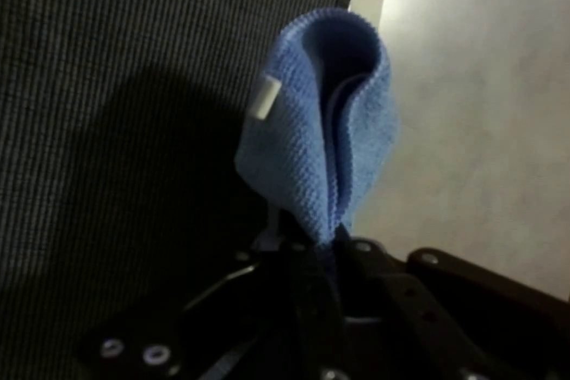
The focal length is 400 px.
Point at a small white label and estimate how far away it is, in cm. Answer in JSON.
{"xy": [264, 100], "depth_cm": 13.2}
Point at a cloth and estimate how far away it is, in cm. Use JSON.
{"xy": [312, 152], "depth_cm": 13.0}
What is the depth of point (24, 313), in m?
0.175
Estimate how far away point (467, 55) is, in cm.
27.6
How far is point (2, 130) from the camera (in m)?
0.157
